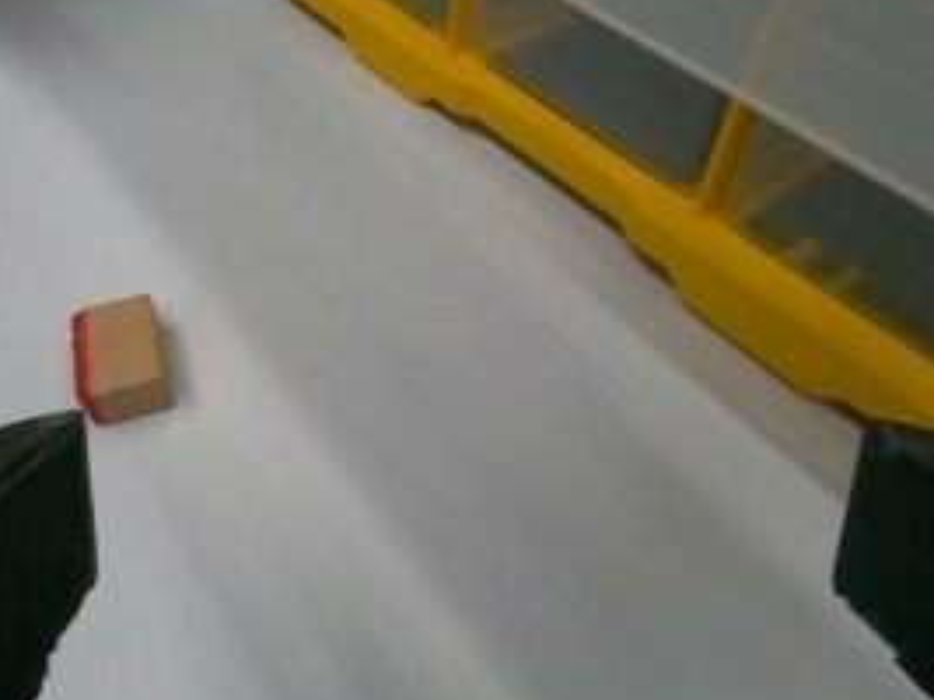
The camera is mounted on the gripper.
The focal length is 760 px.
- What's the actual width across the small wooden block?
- 2.5 centimetres.
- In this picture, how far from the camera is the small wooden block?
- 21.7 centimetres.
